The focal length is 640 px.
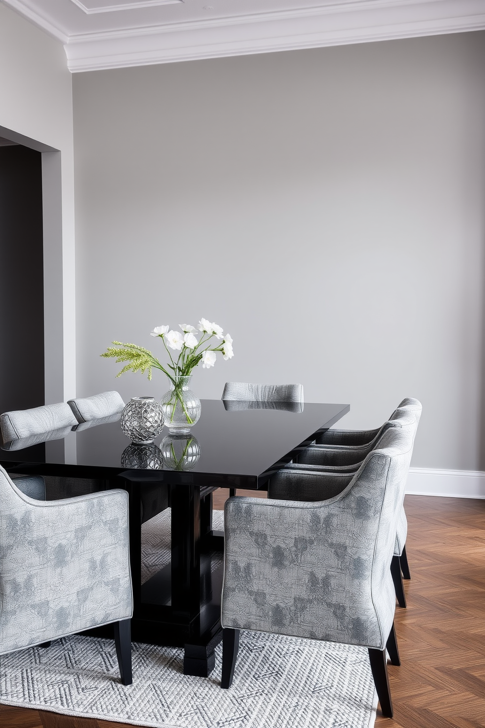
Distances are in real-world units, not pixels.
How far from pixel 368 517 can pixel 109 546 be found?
0.83m

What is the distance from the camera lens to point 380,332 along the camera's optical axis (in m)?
5.14

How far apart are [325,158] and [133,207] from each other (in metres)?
1.70

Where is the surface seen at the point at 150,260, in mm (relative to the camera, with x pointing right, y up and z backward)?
(-800, 903, -5621)

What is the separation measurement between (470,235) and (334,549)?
12.0 ft

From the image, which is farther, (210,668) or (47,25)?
(47,25)

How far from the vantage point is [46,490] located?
104 inches

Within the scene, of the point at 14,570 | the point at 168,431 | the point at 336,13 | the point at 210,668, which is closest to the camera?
the point at 14,570

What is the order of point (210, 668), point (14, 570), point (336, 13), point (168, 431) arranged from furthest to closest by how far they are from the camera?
point (336, 13) > point (168, 431) > point (210, 668) > point (14, 570)

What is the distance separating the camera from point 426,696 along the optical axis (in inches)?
84.0

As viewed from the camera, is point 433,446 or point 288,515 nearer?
point 288,515

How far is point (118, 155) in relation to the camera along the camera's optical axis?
5652 millimetres

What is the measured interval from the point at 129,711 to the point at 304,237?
13.0 feet

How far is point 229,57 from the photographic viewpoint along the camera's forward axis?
5340 mm

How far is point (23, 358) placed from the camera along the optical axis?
6.96 metres

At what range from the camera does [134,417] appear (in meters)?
2.50

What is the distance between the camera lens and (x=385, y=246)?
5.09 meters

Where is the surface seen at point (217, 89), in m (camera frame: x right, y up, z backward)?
(-0.21, 2.29, -5.39)

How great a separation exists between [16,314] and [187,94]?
3.01 meters

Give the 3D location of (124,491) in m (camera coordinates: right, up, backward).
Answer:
(-0.39, -0.42, -2.12)

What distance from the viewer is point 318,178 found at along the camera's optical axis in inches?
204

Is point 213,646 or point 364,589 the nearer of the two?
point 364,589

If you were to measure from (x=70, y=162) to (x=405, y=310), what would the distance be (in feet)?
10.5
